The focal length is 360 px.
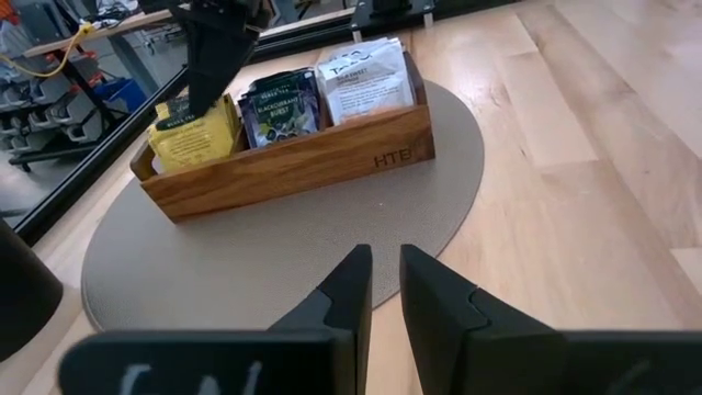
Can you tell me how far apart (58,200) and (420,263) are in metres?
0.46

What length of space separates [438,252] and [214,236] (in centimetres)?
18.2

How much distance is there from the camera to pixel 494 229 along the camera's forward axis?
22.5cm

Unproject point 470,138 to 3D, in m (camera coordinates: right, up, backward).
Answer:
(0.097, 0.052, -0.297)

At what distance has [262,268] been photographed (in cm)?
25.2

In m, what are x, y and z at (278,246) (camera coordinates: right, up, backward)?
(-0.056, -0.034, -0.264)

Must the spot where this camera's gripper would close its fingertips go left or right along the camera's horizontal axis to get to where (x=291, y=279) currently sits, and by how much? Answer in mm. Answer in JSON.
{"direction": "left", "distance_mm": 52}

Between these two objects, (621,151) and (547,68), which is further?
(547,68)

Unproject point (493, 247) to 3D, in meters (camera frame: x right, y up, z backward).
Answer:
(0.085, -0.028, -0.216)

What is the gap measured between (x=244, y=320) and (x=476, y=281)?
0.472ft

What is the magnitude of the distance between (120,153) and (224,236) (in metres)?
0.29

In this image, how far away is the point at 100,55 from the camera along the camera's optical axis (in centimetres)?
272.0

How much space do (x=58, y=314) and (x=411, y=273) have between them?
1.034 feet

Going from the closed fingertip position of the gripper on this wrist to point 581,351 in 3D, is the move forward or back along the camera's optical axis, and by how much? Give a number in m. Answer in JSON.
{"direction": "back", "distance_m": 0.075}

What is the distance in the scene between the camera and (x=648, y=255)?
0.19m

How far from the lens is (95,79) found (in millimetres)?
2584

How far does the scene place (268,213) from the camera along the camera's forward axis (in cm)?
29.7

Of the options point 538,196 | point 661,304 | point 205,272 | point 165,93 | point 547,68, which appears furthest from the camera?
point 165,93

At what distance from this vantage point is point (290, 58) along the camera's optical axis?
1.845 ft

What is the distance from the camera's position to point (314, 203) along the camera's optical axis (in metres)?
0.29

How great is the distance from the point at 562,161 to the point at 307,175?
0.19 m

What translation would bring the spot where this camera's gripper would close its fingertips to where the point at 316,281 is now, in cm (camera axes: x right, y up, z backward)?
(-3.4, -3.3, -12.2)

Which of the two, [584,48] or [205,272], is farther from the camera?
[584,48]

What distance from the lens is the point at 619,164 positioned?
0.777 feet

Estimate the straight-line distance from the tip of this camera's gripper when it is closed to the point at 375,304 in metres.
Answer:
0.11

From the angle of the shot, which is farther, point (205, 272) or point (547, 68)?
point (547, 68)

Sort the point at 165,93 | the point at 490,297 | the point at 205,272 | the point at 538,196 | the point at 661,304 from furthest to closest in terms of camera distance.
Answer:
1. the point at 165,93
2. the point at 205,272
3. the point at 538,196
4. the point at 661,304
5. the point at 490,297
